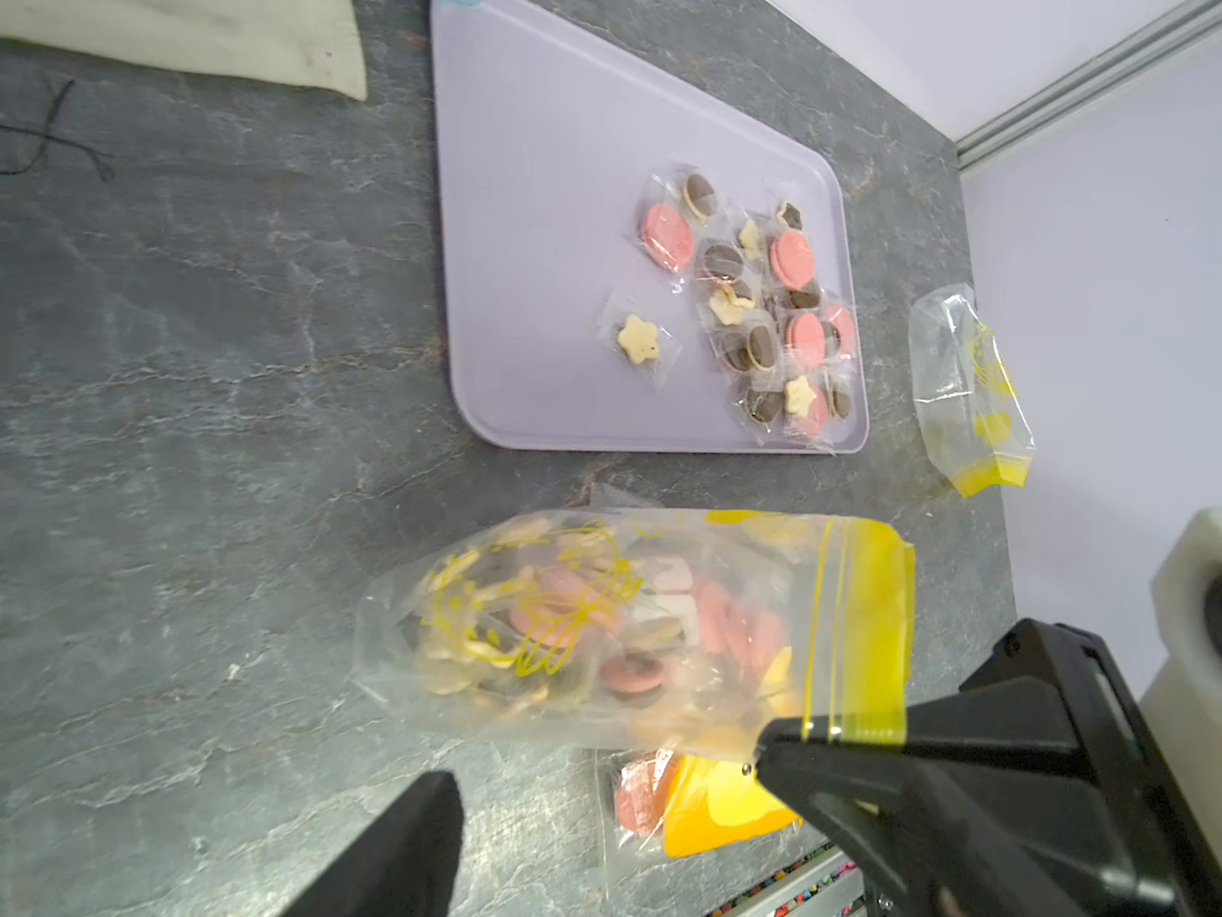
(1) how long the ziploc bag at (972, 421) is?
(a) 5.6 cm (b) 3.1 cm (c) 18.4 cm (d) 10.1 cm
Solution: c
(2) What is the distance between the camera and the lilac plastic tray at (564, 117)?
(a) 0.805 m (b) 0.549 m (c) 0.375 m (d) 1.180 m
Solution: c
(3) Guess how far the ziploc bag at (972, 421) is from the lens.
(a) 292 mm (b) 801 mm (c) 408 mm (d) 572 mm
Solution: d
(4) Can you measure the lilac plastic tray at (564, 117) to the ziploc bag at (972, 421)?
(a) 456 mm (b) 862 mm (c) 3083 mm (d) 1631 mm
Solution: a
